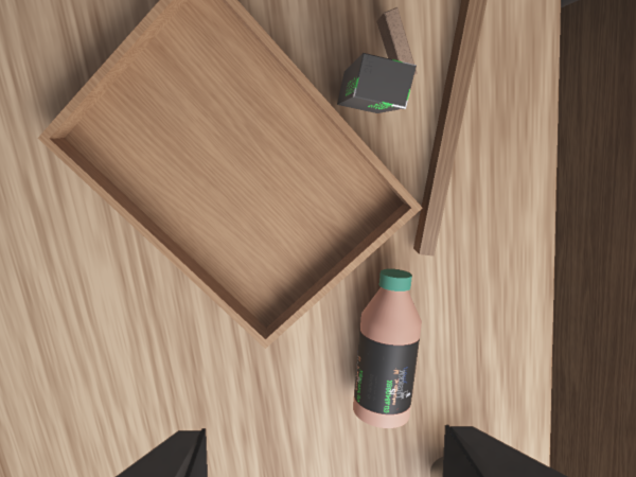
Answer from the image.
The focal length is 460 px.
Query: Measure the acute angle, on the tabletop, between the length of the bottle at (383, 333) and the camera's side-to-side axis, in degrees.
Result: approx. 86 deg
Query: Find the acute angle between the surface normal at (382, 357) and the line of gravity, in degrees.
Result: approx. 24 deg
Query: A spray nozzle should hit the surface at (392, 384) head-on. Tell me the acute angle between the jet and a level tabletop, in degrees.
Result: approx. 88 deg
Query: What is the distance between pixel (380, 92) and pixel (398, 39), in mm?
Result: approx. 91 mm
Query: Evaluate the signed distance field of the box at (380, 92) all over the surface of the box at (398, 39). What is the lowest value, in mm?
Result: approx. 8 mm
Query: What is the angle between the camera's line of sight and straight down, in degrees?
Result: approx. 14 deg
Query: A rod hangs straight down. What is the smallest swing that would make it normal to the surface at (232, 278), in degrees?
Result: approx. 0 deg
